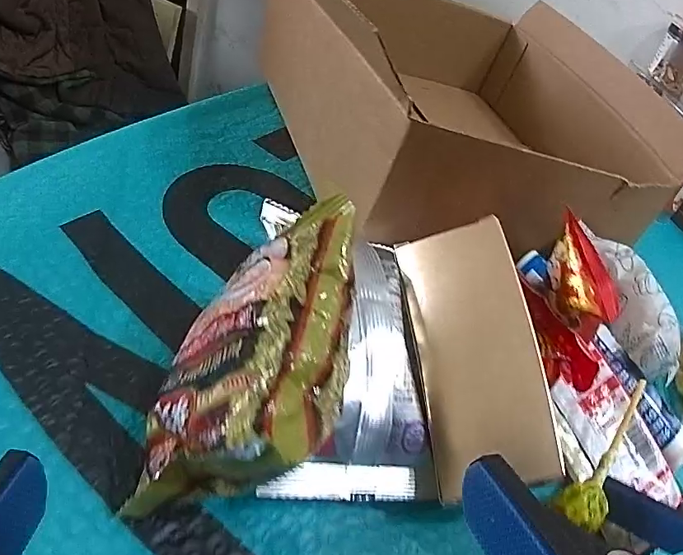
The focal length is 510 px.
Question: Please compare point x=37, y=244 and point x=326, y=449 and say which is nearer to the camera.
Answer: point x=326, y=449

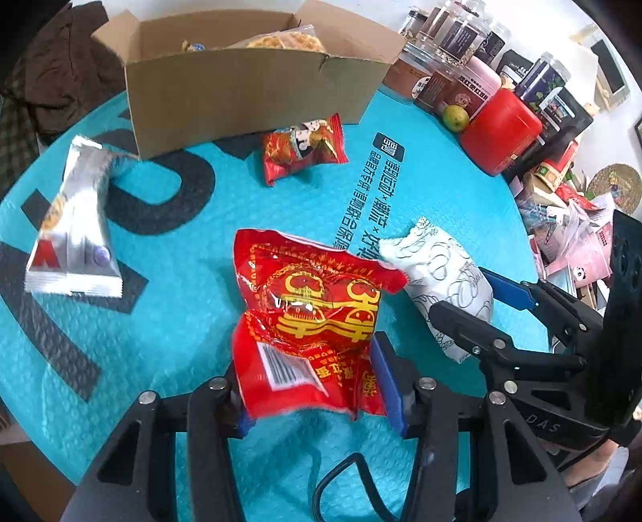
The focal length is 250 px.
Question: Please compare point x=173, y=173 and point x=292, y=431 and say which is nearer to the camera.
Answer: point x=292, y=431

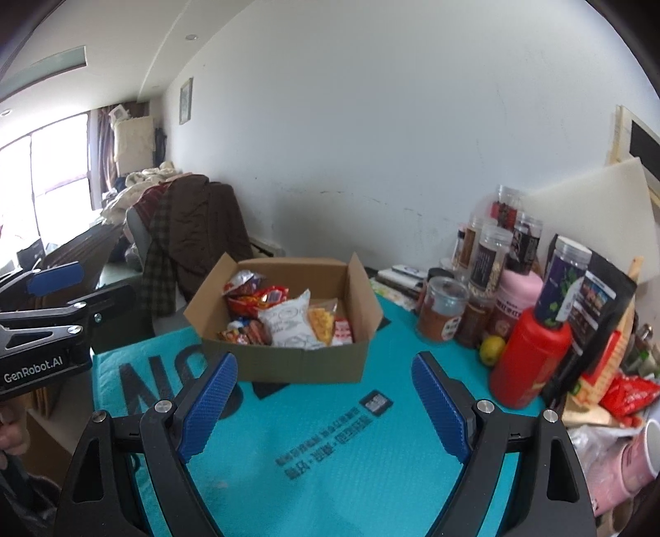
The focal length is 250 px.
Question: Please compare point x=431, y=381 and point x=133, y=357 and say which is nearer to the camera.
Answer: point x=431, y=381

